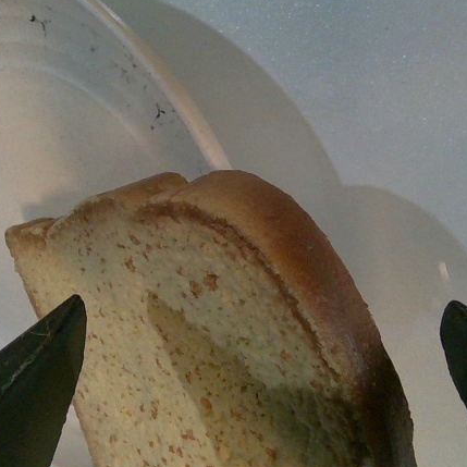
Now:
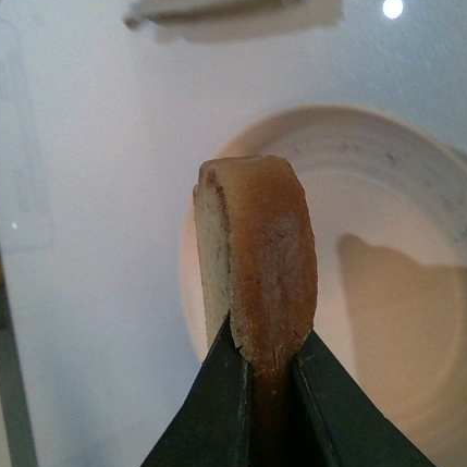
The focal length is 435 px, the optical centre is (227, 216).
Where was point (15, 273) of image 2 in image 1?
out of view
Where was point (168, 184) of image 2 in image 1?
out of view
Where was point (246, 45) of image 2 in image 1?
out of view
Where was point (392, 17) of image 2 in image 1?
out of view
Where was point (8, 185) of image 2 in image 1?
out of view
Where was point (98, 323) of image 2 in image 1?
out of view
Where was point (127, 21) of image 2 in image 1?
out of view
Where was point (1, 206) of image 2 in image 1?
out of view
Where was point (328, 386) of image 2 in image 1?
on the gripper
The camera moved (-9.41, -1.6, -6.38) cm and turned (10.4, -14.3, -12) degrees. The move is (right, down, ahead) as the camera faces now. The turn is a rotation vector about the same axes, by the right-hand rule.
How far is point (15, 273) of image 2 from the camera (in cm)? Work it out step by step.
In image 1: out of view, so can't triangulate
Depth by eye ≈ 65.9 cm
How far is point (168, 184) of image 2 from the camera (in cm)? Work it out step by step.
In image 1: out of view, so can't triangulate
Depth by eye ≈ 39.1 cm
